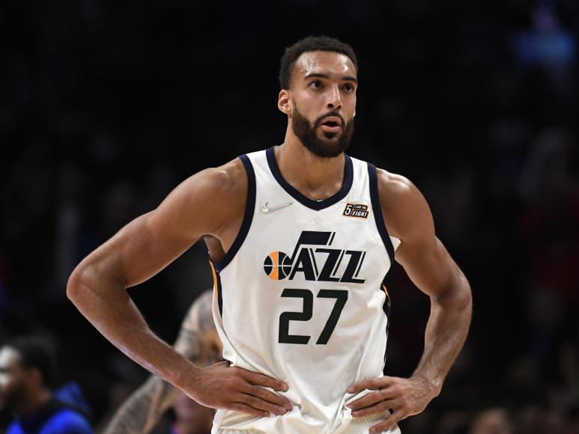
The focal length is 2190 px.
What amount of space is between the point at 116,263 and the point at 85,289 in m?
0.17

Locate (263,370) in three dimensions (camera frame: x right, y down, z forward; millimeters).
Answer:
(-106, 621, 8874)

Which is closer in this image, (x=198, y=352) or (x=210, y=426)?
(x=198, y=352)

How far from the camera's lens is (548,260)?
22.8m

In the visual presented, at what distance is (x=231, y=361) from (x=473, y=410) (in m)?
10.7

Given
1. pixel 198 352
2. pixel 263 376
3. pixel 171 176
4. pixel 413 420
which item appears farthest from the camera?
pixel 171 176

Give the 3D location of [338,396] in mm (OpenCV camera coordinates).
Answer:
(198, 729, 8894)

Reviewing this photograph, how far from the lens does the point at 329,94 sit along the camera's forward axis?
29.5 ft

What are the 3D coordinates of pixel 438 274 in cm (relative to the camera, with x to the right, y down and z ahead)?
(67, 26, 985)

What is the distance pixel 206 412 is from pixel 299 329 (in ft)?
21.6

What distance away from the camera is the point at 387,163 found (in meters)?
24.0

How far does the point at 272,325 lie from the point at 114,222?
13562 mm

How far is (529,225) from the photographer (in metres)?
22.9

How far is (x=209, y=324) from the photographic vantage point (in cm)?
1281

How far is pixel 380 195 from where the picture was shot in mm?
9403

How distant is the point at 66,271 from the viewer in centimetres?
2229

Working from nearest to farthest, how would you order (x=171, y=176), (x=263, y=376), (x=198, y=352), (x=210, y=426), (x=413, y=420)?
(x=263, y=376)
(x=198, y=352)
(x=210, y=426)
(x=413, y=420)
(x=171, y=176)

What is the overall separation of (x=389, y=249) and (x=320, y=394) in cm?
79

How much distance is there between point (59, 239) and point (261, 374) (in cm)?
1380

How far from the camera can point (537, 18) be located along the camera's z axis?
2720 centimetres

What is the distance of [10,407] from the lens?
13616 mm

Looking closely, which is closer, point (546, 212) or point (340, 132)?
point (340, 132)

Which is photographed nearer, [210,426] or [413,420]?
[210,426]
